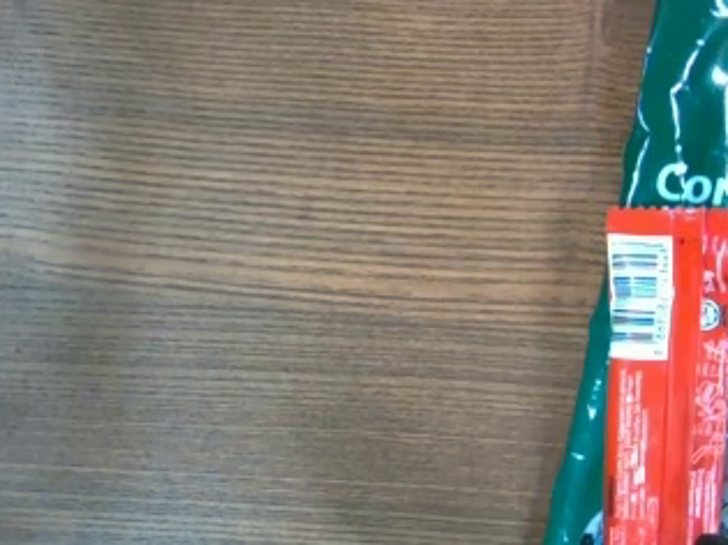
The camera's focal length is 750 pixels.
Say whether the surface at (495, 169) is located less than 130 mm from the camera that shot this. (yes/no)
Answer: no
Along the viewing direction, how far away is the surface at (322, 245)?
Answer: approximately 218 mm
What's the as-the-crow-flies distance from the surface at (588, 75) to the surface at (703, 516)?
Answer: approximately 122 mm
